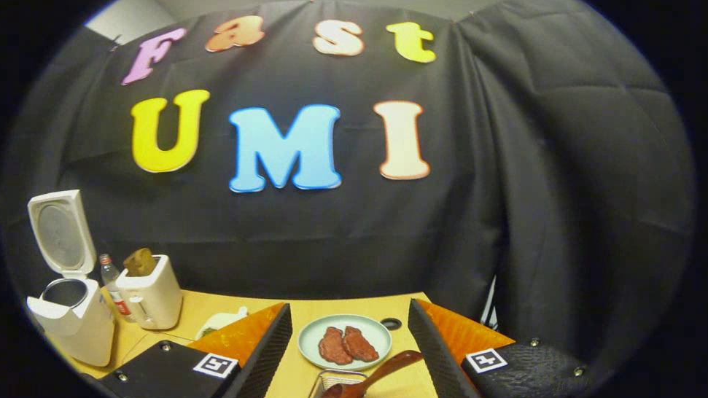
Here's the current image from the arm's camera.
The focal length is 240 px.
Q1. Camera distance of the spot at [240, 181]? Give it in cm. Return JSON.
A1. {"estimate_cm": 65.6}

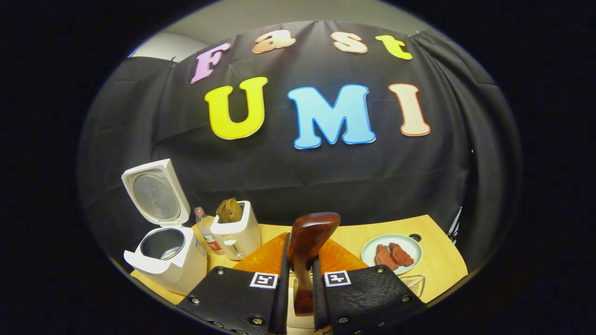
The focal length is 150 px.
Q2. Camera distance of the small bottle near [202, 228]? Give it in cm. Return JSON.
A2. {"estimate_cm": 36.3}

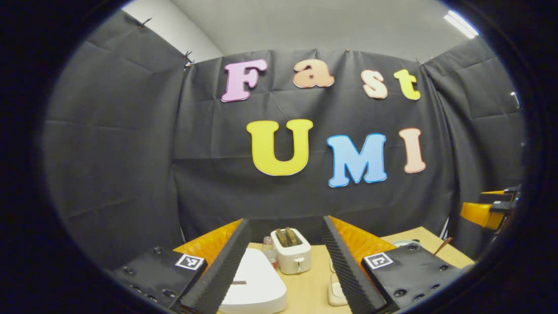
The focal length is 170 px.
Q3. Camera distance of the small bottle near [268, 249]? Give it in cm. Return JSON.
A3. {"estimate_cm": 58.2}

